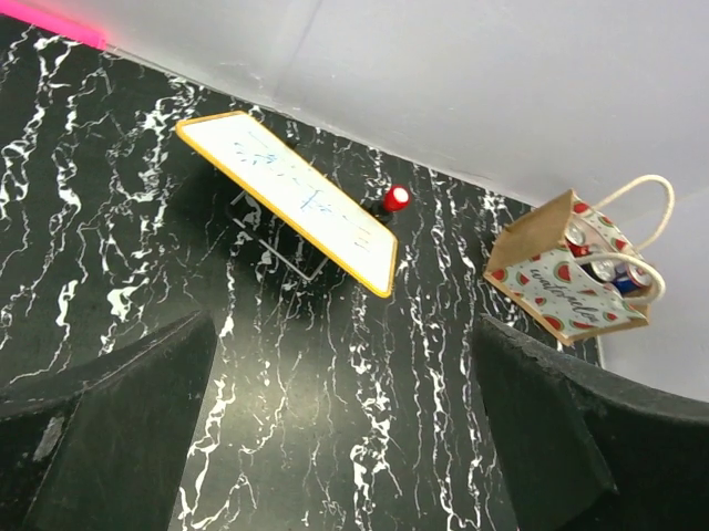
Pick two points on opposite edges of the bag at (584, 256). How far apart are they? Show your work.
Real span ≈ 25.4 cm
Endpoints: (568, 192), (604, 333)
Span in pixels = √((604 - 568)² + (333 - 192)²) = 146 px
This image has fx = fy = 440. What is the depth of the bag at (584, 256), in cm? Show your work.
Distance from the camera = focal length × real span / span in pixels = 440 × 25.4 / 146 = 76.5 cm
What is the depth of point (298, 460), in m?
0.521
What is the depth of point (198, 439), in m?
0.480
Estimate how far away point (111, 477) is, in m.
0.085
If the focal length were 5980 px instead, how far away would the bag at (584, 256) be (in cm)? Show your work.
Distance from the camera = focal length × real span / span in pixels = 5980 × 25.4 / 146 = 1040.4 cm
